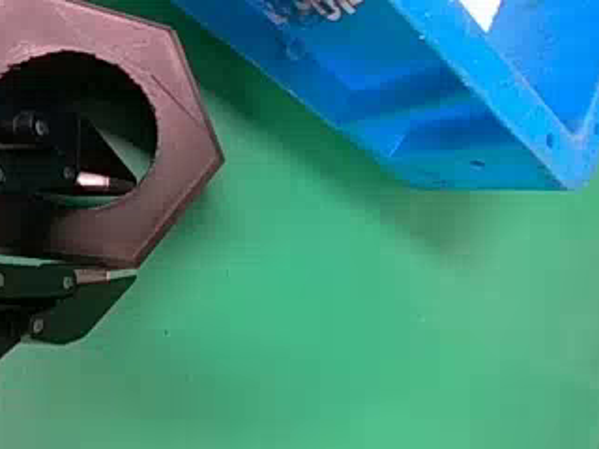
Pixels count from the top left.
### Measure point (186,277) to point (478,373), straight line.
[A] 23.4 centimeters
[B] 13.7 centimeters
A

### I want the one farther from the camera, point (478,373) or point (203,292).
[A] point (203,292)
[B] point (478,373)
B

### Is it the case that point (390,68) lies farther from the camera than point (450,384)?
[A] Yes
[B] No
B

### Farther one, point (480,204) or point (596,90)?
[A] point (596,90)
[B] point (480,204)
B

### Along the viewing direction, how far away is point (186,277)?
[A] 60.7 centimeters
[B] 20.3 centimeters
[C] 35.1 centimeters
B

